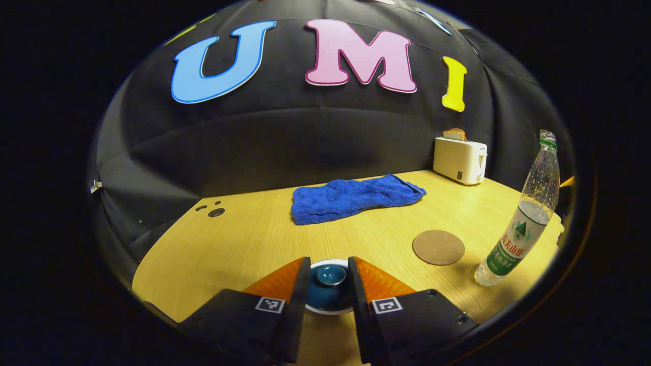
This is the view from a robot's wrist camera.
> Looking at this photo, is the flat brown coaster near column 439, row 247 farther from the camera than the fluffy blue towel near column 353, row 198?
no
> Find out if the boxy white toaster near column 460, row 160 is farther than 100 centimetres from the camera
no
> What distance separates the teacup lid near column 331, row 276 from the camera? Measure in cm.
11.8
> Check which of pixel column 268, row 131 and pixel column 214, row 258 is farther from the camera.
pixel column 268, row 131
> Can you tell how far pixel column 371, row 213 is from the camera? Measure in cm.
36.4
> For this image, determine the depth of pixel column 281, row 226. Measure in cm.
33.7
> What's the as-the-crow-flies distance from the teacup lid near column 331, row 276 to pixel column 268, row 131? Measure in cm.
41.5
